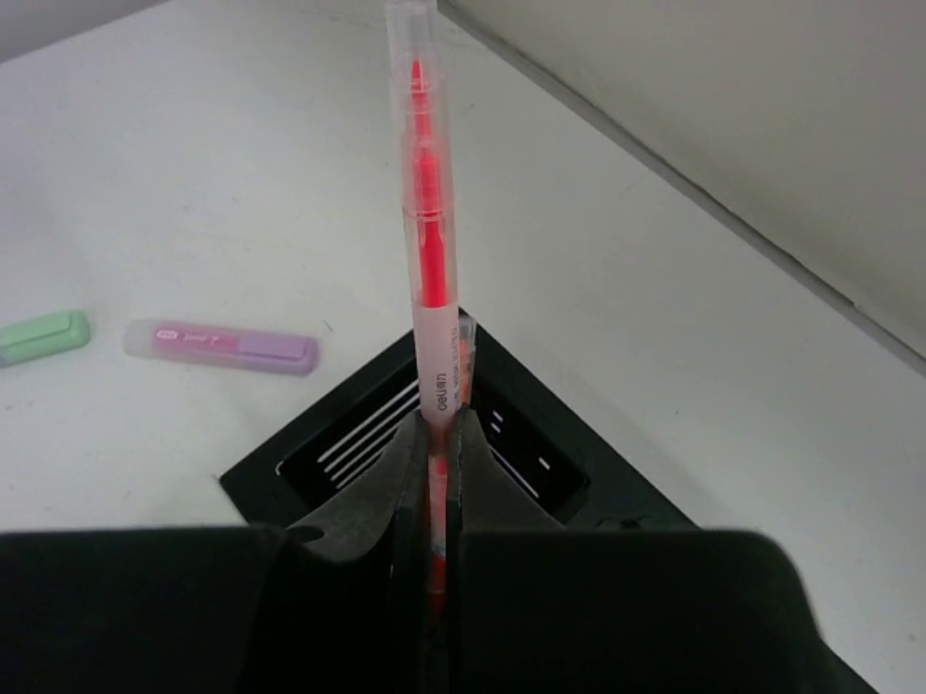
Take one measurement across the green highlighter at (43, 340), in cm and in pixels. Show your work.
True span ≈ 2.4 cm
Edge pixels: (38, 317), (47, 355)
Apparent span = √((47 − 38)² + (355 − 317)²) = 39 px
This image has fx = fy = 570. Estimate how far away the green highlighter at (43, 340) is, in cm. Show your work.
Depth = focal length × true span / apparent span = 570 × 2.4 / 39 = 35.1 cm
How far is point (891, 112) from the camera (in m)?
0.32
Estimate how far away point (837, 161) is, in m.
0.36
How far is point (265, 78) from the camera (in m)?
0.48
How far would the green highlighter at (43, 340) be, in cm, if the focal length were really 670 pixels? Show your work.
Depth = focal length × true span / apparent span = 670 × 2.4 / 39 = 41.2 cm
